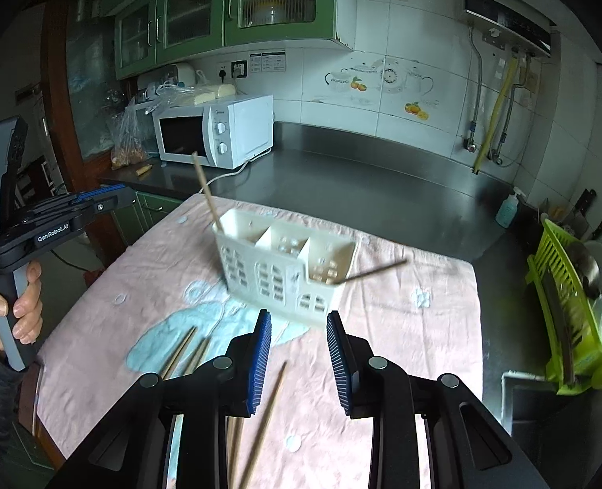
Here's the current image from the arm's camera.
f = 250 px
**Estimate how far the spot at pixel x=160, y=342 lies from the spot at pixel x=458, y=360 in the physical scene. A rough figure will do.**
20 inches

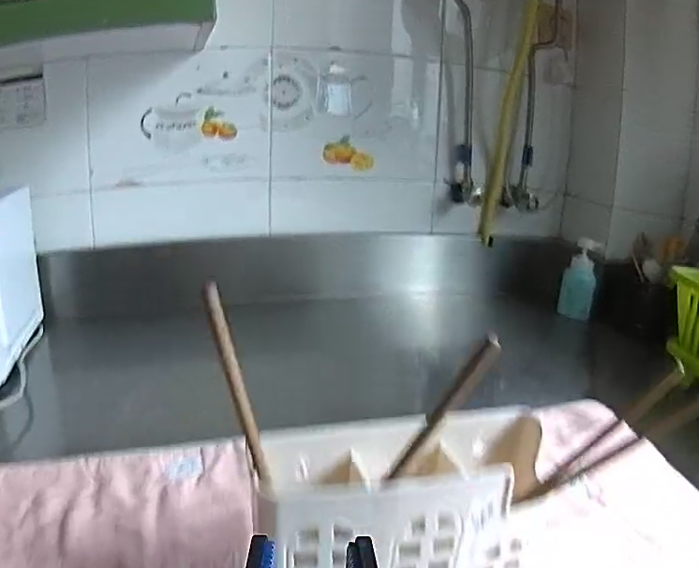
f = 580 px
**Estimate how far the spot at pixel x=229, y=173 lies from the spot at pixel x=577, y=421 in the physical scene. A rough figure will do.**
29 inches

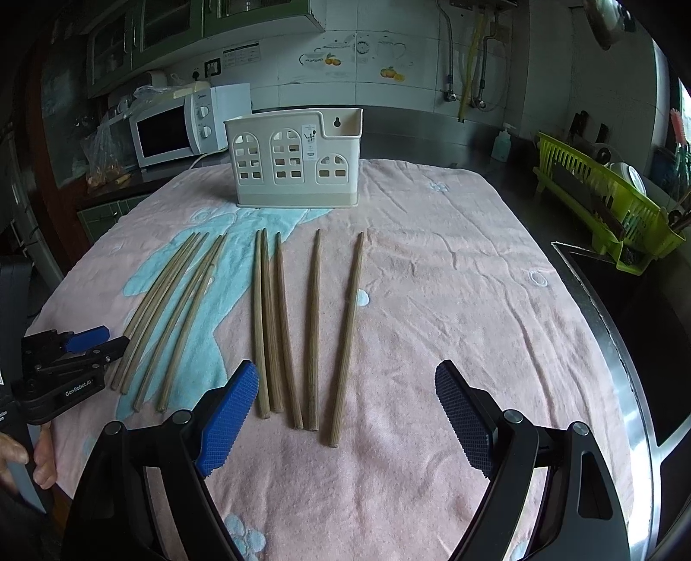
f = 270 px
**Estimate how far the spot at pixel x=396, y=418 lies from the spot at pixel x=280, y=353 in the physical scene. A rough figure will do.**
4 inches

